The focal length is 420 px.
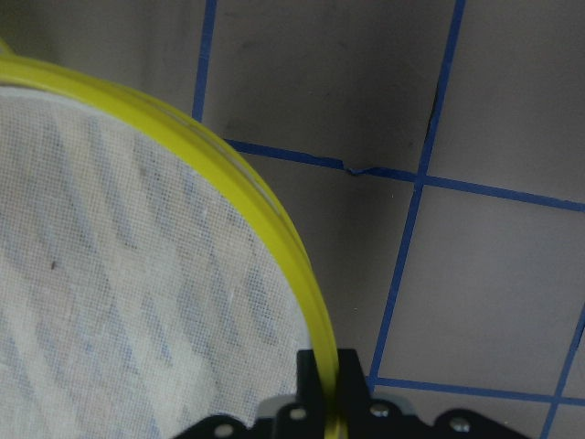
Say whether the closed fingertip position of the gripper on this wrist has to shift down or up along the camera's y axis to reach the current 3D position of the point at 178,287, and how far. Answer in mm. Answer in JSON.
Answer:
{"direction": "up", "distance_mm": 32}

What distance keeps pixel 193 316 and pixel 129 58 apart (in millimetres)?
321

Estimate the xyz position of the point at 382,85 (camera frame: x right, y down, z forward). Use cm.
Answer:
(8.5, -13.2, 42.5)

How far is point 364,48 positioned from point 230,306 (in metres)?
0.333

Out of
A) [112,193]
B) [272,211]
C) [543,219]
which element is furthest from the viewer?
[543,219]

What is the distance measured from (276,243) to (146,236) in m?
0.061

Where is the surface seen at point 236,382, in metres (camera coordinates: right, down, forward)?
(-0.025, 0.068, 0.172)

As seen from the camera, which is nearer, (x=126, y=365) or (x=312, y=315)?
(x=312, y=315)

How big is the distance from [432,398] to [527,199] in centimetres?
25.8

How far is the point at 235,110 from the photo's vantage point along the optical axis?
0.417 metres

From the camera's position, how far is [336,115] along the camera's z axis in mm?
427

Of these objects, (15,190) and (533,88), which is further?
(533,88)

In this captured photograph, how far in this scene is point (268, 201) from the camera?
0.444 feet

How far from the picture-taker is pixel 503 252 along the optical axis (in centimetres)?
47.6

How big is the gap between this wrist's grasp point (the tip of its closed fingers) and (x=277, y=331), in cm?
2.5

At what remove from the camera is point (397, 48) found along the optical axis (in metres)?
0.418

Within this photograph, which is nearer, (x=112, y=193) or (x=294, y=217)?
(x=112, y=193)

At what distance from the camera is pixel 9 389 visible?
17.7 centimetres

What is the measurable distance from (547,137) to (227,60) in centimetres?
34.5

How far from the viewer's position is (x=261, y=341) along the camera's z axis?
6.53 inches

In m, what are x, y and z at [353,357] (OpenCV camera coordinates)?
(0.019, 0.050, 0.149)

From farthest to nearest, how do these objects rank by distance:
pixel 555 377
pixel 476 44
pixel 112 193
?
pixel 555 377 → pixel 476 44 → pixel 112 193

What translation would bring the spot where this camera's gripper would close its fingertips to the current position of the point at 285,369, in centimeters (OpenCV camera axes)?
(-1.6, -0.1, 0.4)

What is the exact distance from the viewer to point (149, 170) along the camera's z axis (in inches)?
6.00

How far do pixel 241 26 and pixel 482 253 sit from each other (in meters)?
0.349

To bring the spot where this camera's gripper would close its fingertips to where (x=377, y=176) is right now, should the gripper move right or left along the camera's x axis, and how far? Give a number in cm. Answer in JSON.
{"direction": "right", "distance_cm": 7.3}

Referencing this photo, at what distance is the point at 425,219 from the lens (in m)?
0.459
